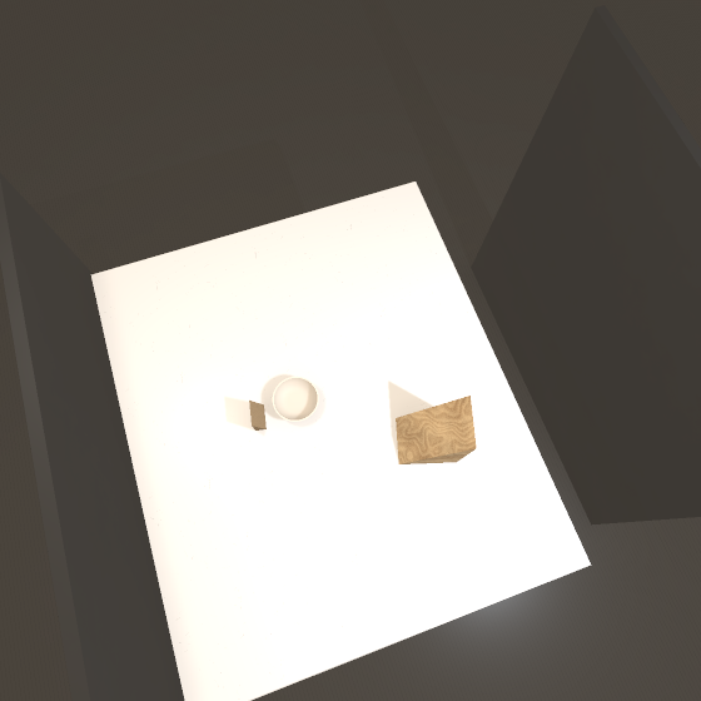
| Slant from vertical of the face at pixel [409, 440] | 34° |
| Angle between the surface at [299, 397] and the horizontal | 1° |
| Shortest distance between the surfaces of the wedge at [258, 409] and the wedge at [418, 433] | 26.0 centimeters |
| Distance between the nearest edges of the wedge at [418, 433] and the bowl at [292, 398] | 15.9 centimeters |
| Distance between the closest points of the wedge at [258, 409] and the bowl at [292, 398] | 2.7 centimeters |
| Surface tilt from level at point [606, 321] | 90° |
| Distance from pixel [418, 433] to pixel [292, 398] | 26.5 centimeters |
